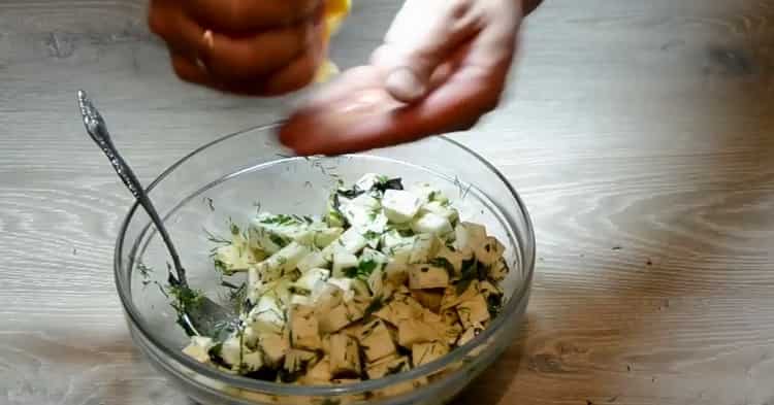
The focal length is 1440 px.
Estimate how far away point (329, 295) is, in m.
0.766
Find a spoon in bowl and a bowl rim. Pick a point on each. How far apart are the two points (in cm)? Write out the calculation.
Spoon in bowl: at (193, 302), depth ≈ 80.2 cm
Bowl rim: at (327, 390), depth ≈ 69.1 cm
Difference across the image ≈ 8.6 cm
Depth difference = 80.2 − 69.1 = 11.1 cm
Straight-line distance = √(difference across the image² + depth difference²) = √(8.6² + 11.1²) = 14.0 cm
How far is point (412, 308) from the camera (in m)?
0.769
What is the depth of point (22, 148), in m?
0.973
